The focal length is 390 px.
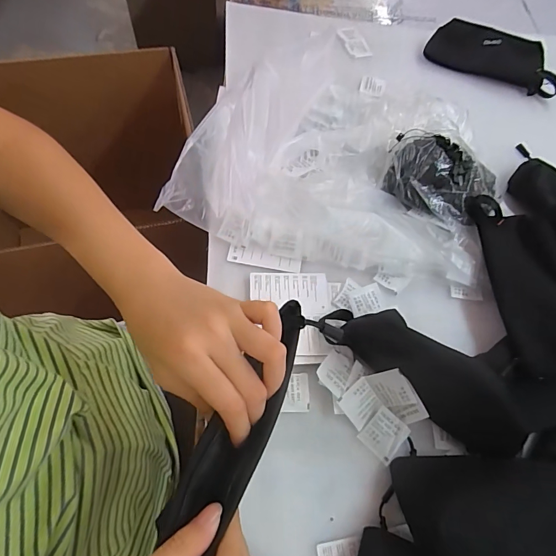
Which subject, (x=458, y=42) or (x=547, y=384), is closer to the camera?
(x=547, y=384)

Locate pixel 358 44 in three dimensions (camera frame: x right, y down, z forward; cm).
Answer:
(14.1, -41.0, 68.3)

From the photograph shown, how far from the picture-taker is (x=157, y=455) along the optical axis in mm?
362

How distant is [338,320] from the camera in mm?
437

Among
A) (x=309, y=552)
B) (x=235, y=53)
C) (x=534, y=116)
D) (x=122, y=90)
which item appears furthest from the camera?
(x=122, y=90)

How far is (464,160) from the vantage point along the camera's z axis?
49.2cm

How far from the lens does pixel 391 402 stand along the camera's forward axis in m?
0.39

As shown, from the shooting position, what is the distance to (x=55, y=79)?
100.2 cm

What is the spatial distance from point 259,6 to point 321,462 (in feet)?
2.54

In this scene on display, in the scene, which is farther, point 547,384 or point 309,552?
point 547,384

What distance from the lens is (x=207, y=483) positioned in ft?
0.76

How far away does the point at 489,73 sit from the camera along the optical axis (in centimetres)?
66.7

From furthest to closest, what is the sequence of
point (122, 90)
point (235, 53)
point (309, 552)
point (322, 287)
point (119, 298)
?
point (122, 90) → point (235, 53) → point (322, 287) → point (309, 552) → point (119, 298)

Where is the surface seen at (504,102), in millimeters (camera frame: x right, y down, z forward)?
(377, -291, 650)

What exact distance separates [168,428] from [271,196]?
0.27 m

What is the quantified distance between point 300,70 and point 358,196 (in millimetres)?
218

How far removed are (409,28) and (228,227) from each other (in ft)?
1.93

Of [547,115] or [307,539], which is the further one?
[547,115]

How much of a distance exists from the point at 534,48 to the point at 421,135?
12.48 inches

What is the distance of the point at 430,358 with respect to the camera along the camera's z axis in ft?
1.16

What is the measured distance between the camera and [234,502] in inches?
8.74

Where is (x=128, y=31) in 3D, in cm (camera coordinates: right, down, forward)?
(-74.7, -123.6, 193.6)

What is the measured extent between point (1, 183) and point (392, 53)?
65.8 cm
